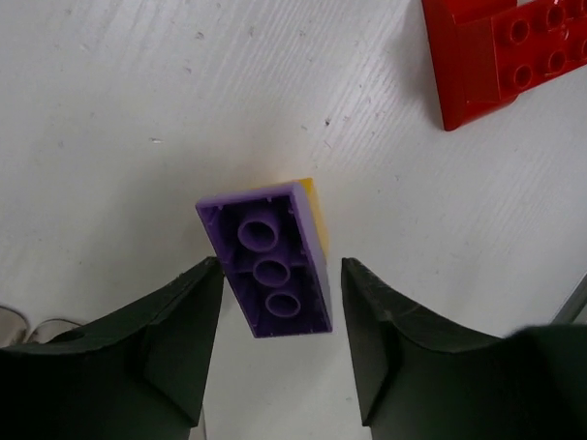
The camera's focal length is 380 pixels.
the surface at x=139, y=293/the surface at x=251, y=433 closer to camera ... surface at x=139, y=293
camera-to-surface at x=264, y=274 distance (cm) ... 13.0
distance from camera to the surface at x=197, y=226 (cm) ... 16.7
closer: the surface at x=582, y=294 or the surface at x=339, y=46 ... surface at x=339, y=46
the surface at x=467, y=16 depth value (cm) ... 15.2
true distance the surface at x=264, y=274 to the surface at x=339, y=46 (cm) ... 10.1
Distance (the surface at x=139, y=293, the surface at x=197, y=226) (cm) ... 4.0
